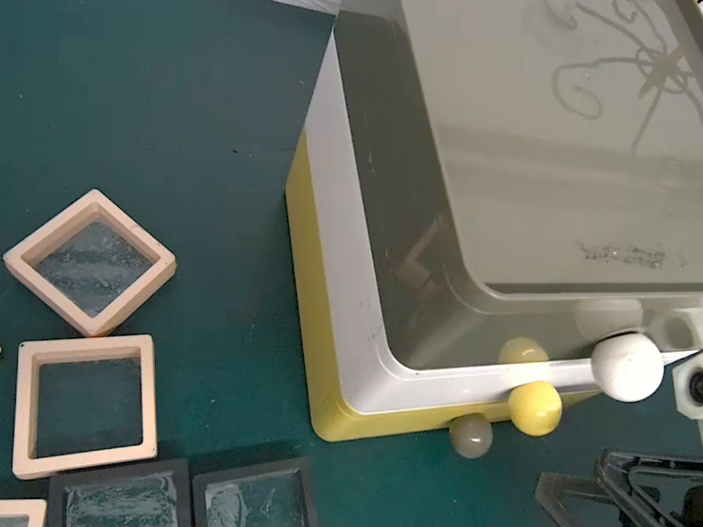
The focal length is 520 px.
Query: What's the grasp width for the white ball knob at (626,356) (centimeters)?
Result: 2.8 cm
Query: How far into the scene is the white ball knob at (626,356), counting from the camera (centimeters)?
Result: 21.3 cm
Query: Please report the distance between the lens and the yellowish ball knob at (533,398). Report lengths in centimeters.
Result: 27.1 cm
